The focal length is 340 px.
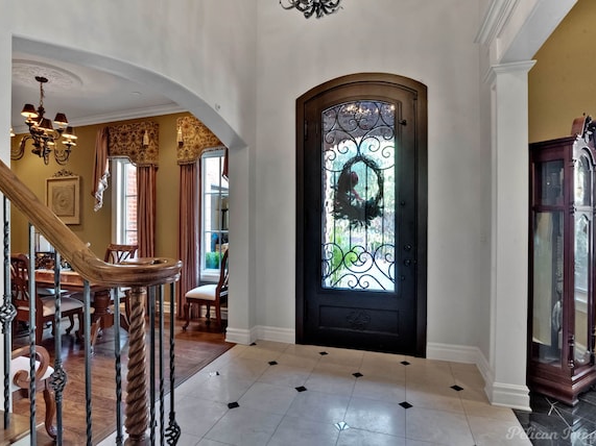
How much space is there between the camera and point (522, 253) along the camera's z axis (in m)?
2.70

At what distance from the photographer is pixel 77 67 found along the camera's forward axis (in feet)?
12.4

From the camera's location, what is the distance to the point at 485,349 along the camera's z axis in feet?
10.3

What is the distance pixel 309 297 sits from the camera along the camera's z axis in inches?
156

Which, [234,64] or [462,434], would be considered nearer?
[462,434]

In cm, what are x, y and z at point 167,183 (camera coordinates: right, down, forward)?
(-202, -61, 528)

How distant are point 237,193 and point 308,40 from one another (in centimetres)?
195

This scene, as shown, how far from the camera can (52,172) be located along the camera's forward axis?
5.91 metres

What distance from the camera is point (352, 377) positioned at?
3.12 metres

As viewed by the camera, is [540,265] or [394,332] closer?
[540,265]

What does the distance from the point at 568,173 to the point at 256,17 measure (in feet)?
11.9

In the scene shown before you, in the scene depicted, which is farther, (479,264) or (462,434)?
(479,264)

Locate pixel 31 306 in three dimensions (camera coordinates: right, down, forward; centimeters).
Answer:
(-97, 31, 123)

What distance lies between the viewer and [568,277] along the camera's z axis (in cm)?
275

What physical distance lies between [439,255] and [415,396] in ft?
4.64

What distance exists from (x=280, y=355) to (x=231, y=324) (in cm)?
75

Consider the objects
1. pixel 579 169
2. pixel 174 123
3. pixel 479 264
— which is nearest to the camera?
pixel 579 169

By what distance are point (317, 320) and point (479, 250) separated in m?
1.84

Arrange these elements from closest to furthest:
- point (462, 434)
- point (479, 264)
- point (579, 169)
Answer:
point (462, 434) → point (579, 169) → point (479, 264)

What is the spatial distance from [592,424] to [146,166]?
5.68 m

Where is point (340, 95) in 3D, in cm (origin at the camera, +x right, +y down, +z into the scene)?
(47, -142, 384)

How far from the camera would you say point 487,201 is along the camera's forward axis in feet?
10.1

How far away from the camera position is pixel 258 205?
4105 mm
